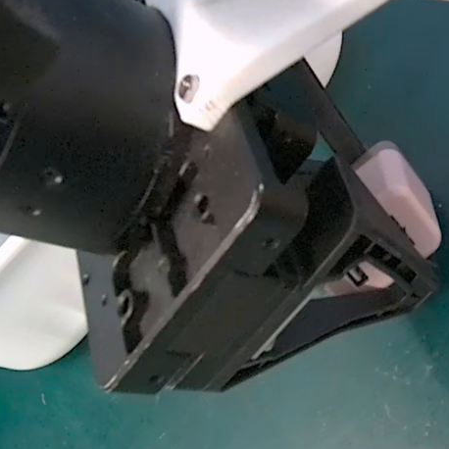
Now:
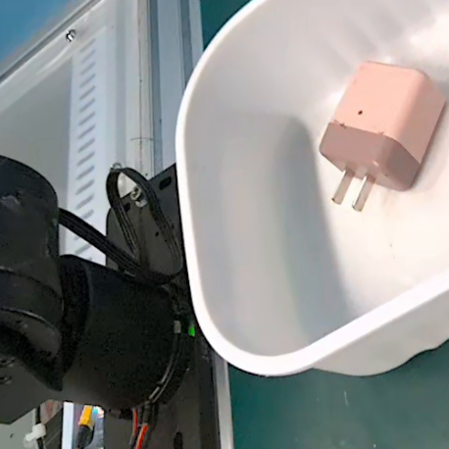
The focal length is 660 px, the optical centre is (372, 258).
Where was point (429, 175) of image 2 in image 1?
hidden
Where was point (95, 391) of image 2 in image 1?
out of view
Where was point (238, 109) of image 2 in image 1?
out of view
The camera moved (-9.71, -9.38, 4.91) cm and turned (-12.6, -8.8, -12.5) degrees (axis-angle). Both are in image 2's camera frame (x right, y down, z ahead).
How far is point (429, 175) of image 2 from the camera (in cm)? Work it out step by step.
Same point in image 1: hidden, so can't triangulate
Depth by eye ≈ 29.6 cm
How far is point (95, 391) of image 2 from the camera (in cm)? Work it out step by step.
Same point in image 1: out of view, so can't triangulate
Depth by eye ≈ 30.5 cm
